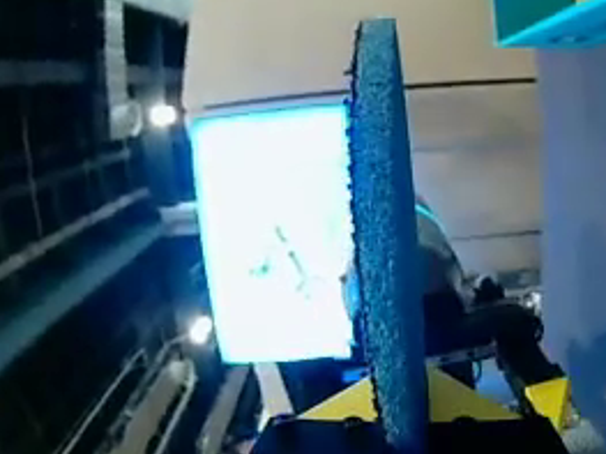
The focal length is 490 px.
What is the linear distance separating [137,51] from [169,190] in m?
1.963

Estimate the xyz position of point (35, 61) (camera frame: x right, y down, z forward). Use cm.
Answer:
(-300.8, -167.5, 450.2)

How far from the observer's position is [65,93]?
504.0 centimetres

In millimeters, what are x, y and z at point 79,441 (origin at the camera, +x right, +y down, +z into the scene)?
(-2788, 2530, 4983)

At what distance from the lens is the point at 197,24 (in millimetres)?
2051

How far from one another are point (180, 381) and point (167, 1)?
536.1 centimetres

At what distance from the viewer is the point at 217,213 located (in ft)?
6.514

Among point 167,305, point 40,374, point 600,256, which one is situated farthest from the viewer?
point 167,305

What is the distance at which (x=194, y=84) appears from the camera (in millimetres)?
2010

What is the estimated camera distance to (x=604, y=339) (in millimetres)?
647

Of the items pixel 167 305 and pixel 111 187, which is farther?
pixel 167 305

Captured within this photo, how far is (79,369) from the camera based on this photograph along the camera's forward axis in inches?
204.26

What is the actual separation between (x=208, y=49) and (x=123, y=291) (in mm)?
4735

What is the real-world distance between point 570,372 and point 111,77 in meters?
5.999

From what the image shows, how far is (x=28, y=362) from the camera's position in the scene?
4.414 metres

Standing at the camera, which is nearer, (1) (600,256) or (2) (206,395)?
(1) (600,256)

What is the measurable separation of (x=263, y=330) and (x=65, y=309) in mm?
3970

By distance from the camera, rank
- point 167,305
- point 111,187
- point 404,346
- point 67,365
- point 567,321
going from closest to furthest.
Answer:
point 404,346, point 567,321, point 67,365, point 111,187, point 167,305

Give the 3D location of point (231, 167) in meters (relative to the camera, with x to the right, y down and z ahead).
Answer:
(-0.294, -0.237, 1.952)

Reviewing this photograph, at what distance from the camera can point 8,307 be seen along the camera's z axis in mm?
4258

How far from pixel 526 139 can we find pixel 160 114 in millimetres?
5677

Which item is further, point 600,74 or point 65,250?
point 65,250

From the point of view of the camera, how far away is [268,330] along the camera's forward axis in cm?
203.3
